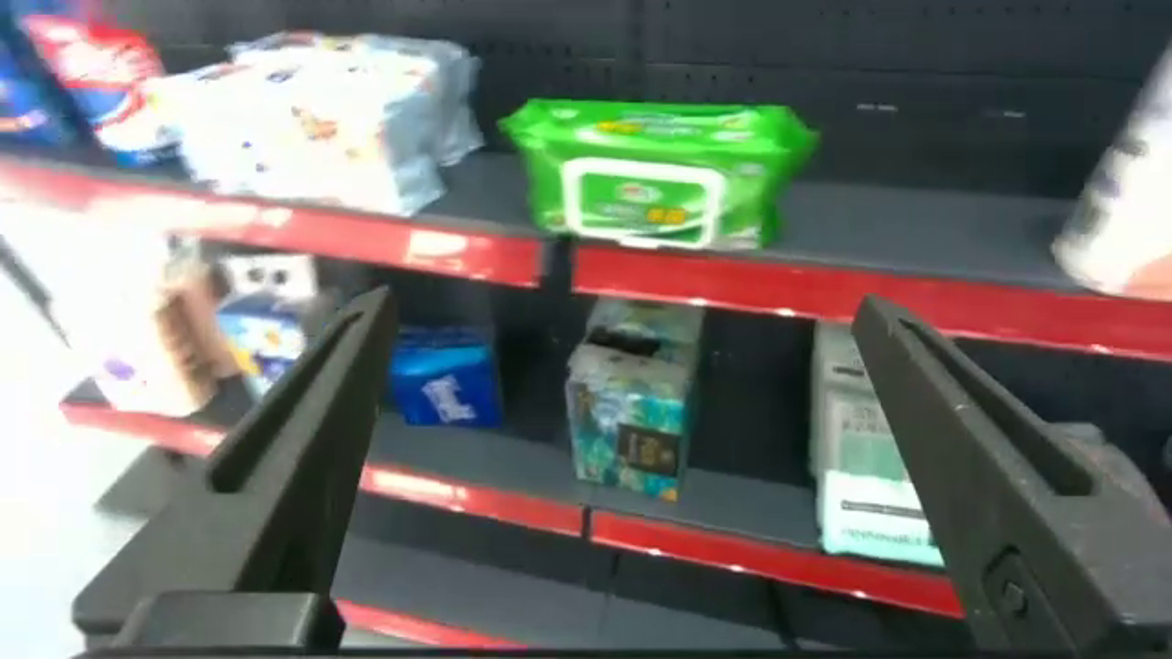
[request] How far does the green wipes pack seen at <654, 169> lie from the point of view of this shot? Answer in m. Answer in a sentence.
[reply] Along the camera's viewing axis, the green wipes pack seen at <654, 169> is 0.432 m out.
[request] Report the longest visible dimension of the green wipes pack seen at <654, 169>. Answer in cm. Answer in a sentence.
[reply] The estimate for the length of the green wipes pack seen at <654, 169> is 19.3 cm.
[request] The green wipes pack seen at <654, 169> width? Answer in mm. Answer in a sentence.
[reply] The green wipes pack seen at <654, 169> measures 108 mm across.
